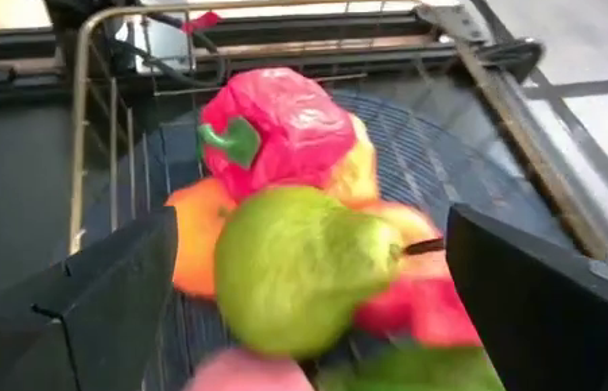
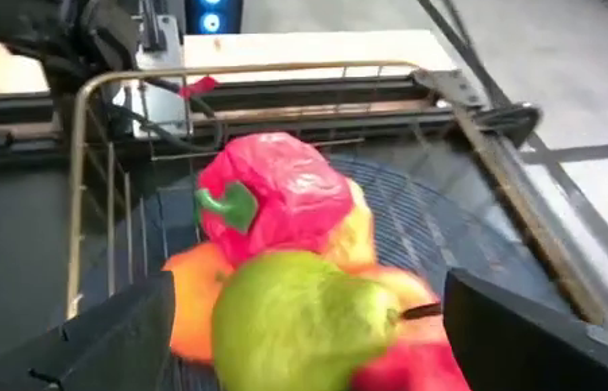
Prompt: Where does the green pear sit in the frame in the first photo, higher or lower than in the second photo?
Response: higher

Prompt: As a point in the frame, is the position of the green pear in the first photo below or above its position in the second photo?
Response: above

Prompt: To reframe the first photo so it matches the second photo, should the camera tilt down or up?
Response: up

